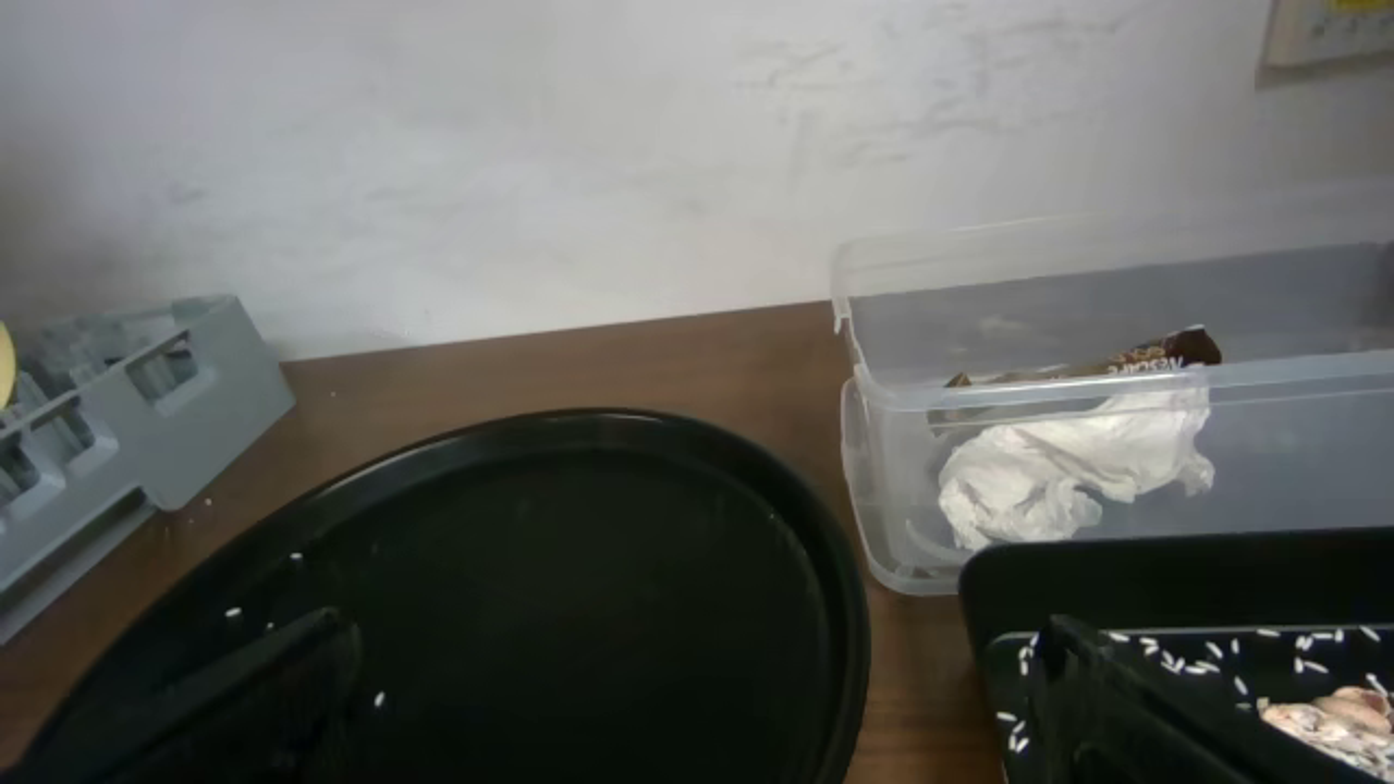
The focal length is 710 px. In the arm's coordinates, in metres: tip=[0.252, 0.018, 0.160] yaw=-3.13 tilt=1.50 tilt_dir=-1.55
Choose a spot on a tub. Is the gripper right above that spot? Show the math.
Tub: pixel (1286, 447)
Spot straight below the gripper: below the image
Error right in the image ≈ 0.205 m
Error up in the image ≈ 0.153 m
Image right, in the arm's axes = (cos(yaw), sin(yaw)) = (cos(-3.13), sin(-3.13)) = (-1.000, -0.012)
Image up, in the arm's axes = (-sin(yaw), cos(yaw)) = (0.012, -1.000)
Move = error right × image right + error up × image up = 0.205 × (-1.000, -0.012) + 0.153 × (0.012, -1.000) = (-0.203, -0.155) m
Target = tip + move = (0.252, 0.018) + (-0.203, -0.155) = (0.049, -0.137) m
Length of the move = √((-0.203)² + (-0.155)²) = 0.255 m
Lined up (within 0.02 m)? 0.255 ≥ 0.02, so no
